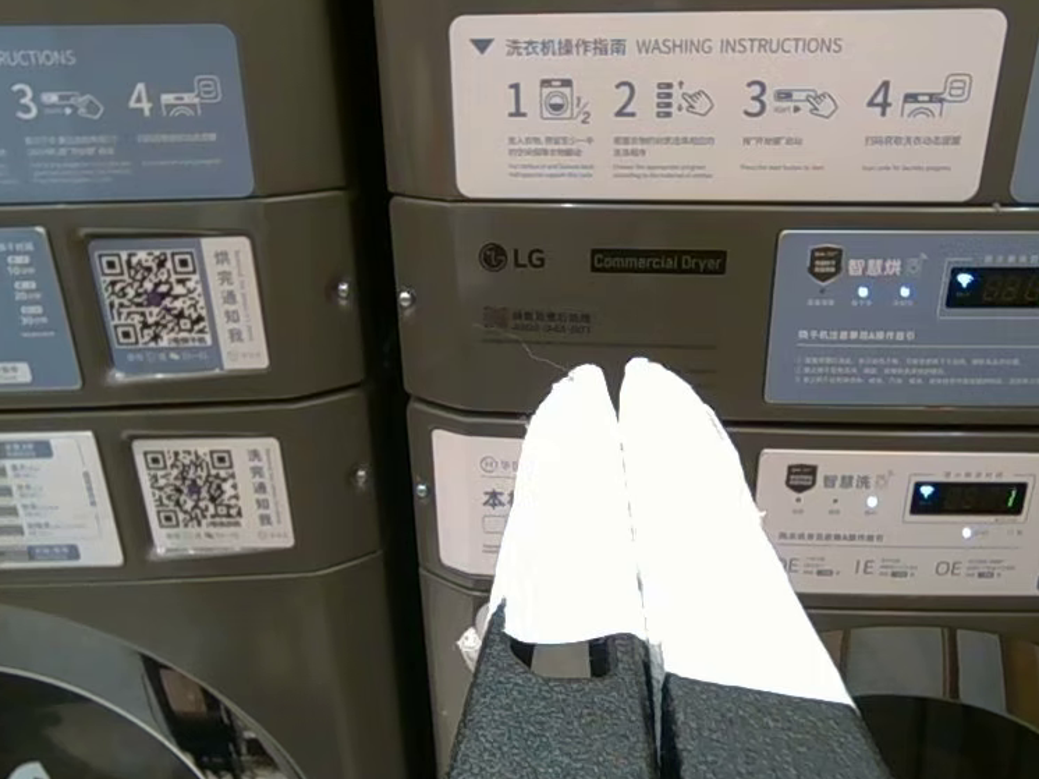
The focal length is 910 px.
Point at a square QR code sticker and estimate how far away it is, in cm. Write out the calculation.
Location: (212, 478)
Edges: (145, 499), (285, 488)
Size in the image = √((285 − 145)² + (499 − 488)²) = 140 px
True size ≈ 9.6 cm
Distance = focal length × true size ÷ size in the image = 910 × 9.6 ÷ 140 = 62.4 cm
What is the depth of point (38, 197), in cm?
53.1
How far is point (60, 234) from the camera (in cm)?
54.2
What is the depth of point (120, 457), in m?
0.606
